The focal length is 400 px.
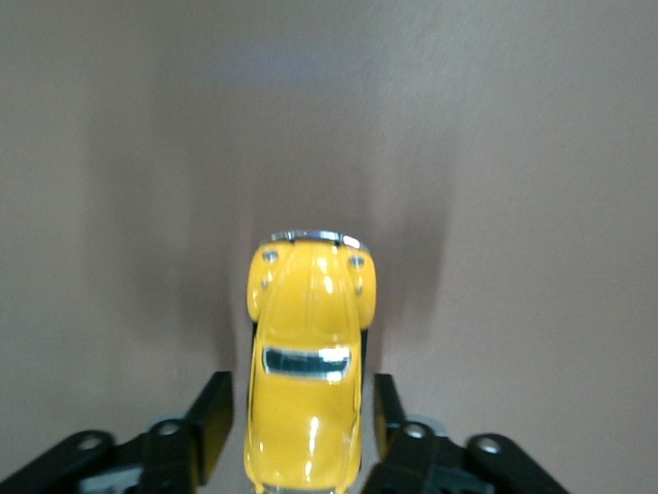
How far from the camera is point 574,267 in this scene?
6.25 inches

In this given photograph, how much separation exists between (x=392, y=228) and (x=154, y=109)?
0.099 m

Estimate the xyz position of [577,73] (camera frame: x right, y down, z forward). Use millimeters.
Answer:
(92, -65, 147)

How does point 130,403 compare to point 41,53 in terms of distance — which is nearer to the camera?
point 41,53

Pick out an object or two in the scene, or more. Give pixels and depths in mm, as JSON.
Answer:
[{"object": "car", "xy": [309, 360], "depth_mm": 129}]

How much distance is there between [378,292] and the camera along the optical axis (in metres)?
0.159

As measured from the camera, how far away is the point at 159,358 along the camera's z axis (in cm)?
16.1

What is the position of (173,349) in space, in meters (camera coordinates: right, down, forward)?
(-0.064, 0.041, 0.160)

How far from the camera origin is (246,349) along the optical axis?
161 millimetres

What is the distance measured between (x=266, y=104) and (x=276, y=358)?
9.1 cm

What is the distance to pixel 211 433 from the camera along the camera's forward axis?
130 millimetres

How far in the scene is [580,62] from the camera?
0.147 metres

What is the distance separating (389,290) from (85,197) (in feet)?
0.401

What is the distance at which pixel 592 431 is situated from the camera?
170 millimetres

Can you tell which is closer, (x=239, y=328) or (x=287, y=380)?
(x=287, y=380)

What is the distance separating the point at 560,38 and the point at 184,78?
0.139 m

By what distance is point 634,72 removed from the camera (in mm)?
148

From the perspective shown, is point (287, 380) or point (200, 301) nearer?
point (287, 380)
